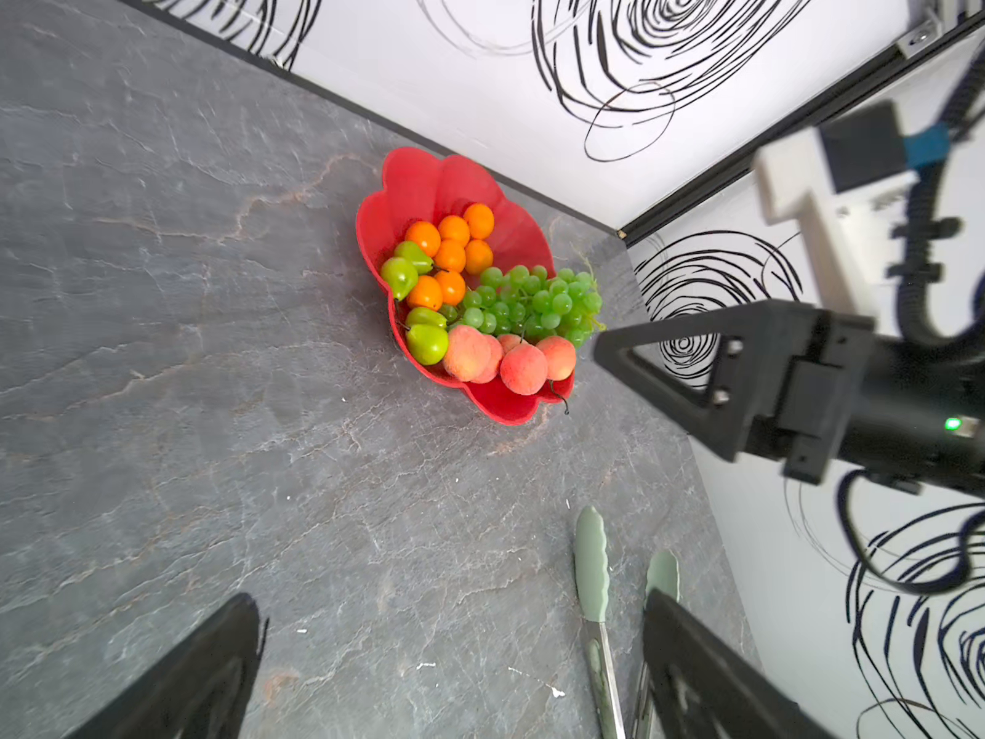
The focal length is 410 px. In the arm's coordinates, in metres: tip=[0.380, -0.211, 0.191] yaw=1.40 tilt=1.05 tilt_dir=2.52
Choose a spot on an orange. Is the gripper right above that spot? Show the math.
Orange: at (479, 217)
Spot straight below the gripper: (240, 593)
Offset right in the picture ~ 0.152 m
Offset up in the picture ~ 0.314 m
Picture right, in the arm's axes = (cos(yaw), sin(yaw)) = (cos(1.40), sin(1.40)) = (0.170, 0.985)
Picture up, in the arm's axes = (-sin(yaw), cos(yaw)) = (-0.985, 0.170)
Move = offset right * picture right + offset up * picture up = 0.152 * (0.170, 0.985) + 0.314 * (-0.985, 0.170) = (-0.283, 0.203) m
New position = tip + move = (0.380, -0.211) + (-0.283, 0.203) = (0.097, -0.008) m
Length of the move = sqrt((-0.283)**2 + 0.203**2) = 0.348 m
Lined up (within 0.02 m)? 0.348 >= 0.02, so no
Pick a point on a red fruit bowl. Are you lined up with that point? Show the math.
Red fruit bowl: at (430, 188)
Spot straight below the gripper: (240, 593)
Offset right in the picture ~ 0.097 m
Offset up in the picture ~ 0.321 m
Picture right, in the arm's axes = (cos(yaw), sin(yaw)) = (cos(1.40), sin(1.40)) = (0.170, 0.985)
Picture up, in the arm's axes = (-sin(yaw), cos(yaw)) = (-0.985, 0.170)
Move = offset right * picture right + offset up * picture up = 0.097 * (0.170, 0.985) + 0.321 * (-0.985, 0.170) = (-0.300, 0.150) m
New position = tip + move = (0.380, -0.211) + (-0.300, 0.150) = (0.080, -0.061) m
Length of the move = sqrt((-0.300)**2 + 0.150**2) = 0.335 m
Lined up (within 0.02 m)? 0.335 >= 0.02, so no
